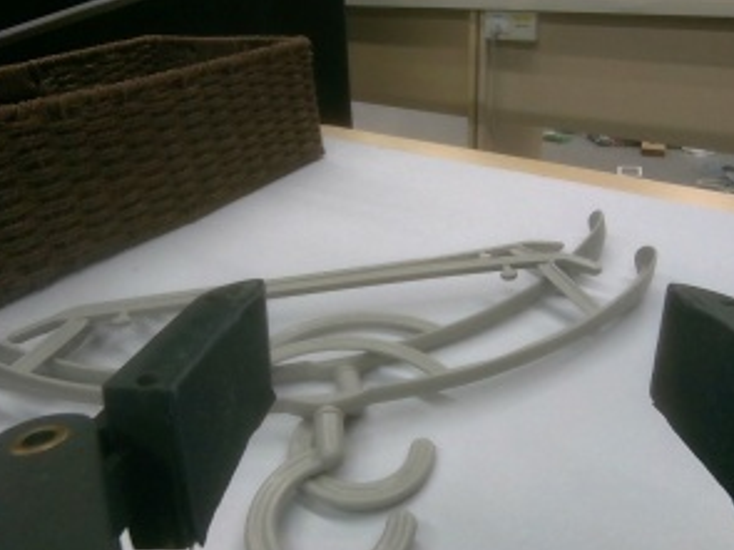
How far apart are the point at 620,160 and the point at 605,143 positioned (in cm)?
12.0

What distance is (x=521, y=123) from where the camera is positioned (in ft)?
5.704

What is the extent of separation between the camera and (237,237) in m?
0.445

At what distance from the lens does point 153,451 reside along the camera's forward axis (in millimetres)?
69

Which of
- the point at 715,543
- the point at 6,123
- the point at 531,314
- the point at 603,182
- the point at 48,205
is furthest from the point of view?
the point at 603,182

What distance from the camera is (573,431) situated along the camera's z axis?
242 mm

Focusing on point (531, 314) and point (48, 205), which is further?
point (48, 205)

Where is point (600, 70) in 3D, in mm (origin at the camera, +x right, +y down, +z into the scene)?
(683, -596, 1521)

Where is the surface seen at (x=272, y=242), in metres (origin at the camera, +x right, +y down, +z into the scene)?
(-0.073, -0.025, 0.432)

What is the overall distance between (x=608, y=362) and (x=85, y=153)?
0.374 meters

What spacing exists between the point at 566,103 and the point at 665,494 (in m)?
1.625

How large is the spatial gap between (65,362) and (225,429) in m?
0.277

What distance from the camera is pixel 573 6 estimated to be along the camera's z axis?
4.695 feet

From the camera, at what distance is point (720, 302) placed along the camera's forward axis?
85mm

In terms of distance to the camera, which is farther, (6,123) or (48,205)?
(48,205)

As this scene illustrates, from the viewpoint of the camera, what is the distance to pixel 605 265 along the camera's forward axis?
362 millimetres

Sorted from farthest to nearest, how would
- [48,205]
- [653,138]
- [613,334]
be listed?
[653,138]
[48,205]
[613,334]

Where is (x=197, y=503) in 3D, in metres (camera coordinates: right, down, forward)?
(-0.022, 0.030, 0.073)

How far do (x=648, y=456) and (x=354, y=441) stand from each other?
13.1 cm

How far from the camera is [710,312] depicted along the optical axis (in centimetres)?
8.2

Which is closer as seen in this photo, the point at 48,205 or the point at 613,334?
the point at 613,334

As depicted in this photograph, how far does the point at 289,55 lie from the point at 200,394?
0.507 meters

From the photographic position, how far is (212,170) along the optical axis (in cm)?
48.1
